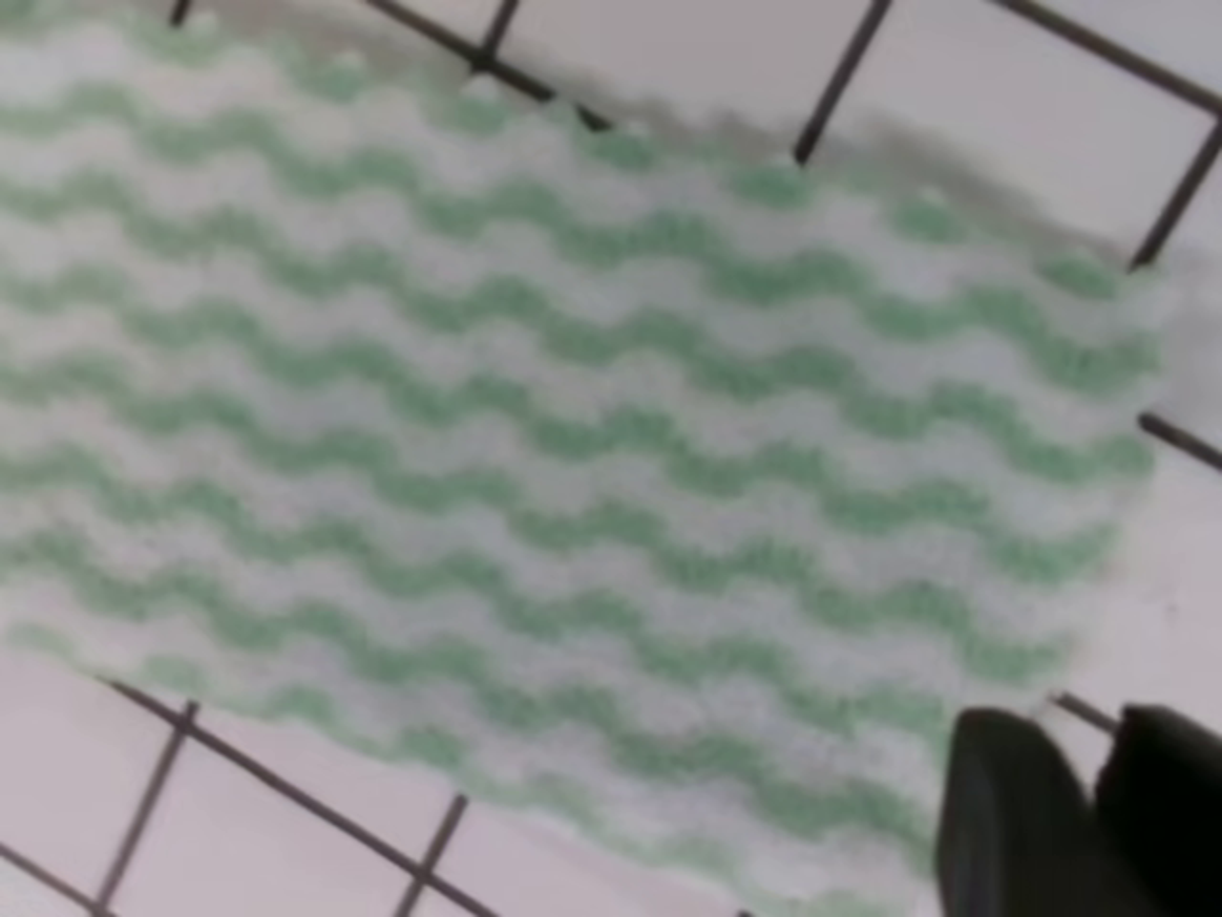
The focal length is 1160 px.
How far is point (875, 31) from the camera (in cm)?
17.4
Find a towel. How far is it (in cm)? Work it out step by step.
Location: (621, 478)
Endpoints: (389, 760), (616, 133)
Span in the image = √((616 − 389)² + (760 − 133)²) = 667 px
Physical span ≈ 10.9 cm
Depth = focal length × physical span / span in the image = 1160 × 10.9 / 667 = 19.0 cm
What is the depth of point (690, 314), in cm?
18.2
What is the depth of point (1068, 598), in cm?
18.0
